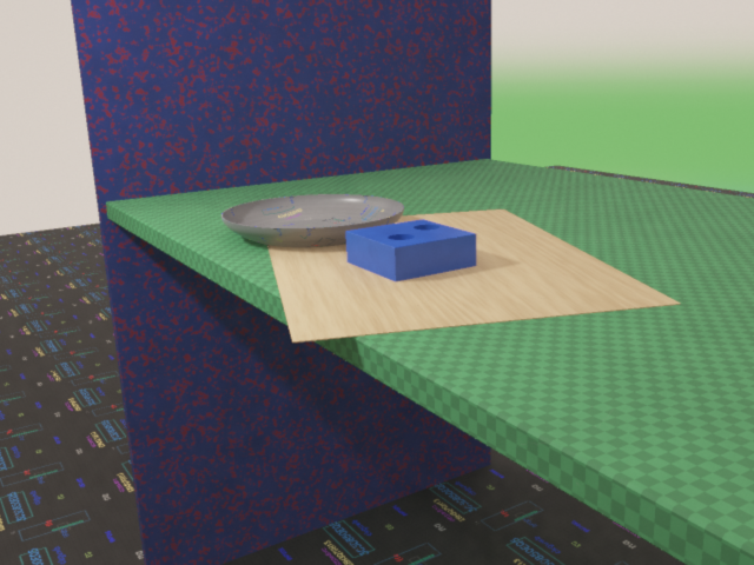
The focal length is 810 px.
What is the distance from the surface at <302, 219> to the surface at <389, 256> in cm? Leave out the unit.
35
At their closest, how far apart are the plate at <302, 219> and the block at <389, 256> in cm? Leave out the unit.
4
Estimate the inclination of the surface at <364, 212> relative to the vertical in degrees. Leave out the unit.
57
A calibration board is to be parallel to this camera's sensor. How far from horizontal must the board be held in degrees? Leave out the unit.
74
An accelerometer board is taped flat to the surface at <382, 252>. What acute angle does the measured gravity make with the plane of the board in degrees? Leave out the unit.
0
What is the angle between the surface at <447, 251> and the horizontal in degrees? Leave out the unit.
90
